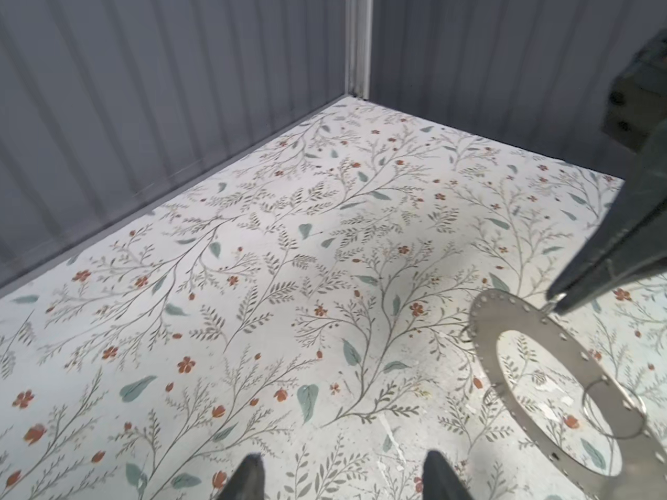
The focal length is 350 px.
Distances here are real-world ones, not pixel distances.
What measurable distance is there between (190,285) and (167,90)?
0.923 ft

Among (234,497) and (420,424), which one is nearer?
(234,497)

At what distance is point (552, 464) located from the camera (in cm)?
27.1

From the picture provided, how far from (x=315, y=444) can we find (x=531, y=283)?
0.298 meters

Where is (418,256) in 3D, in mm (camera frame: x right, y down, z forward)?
(107, 9, 444)

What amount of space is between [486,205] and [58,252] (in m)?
0.598

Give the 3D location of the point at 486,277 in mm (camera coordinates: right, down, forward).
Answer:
(182, 32, 417)

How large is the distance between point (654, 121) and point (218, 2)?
22.17 inches

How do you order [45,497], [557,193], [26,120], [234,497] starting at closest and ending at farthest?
[234,497] < [45,497] < [26,120] < [557,193]

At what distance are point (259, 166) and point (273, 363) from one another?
0.353 m

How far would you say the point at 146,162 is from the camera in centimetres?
53.5

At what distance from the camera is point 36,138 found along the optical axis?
42.2cm

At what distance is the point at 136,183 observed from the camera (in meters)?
0.534

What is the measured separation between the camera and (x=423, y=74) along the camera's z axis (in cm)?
74.9

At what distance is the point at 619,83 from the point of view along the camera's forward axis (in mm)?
150

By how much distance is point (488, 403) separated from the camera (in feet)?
1.017

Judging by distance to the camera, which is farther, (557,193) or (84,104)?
(557,193)

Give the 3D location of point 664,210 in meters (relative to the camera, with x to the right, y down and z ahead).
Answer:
(0.126, -0.014, 0.133)

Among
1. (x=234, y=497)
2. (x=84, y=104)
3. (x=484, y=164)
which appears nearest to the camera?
(x=234, y=497)

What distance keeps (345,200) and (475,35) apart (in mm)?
400

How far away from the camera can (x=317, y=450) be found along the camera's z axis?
28.5 cm

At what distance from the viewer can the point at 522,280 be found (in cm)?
41.2

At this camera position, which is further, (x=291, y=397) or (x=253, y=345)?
(x=253, y=345)
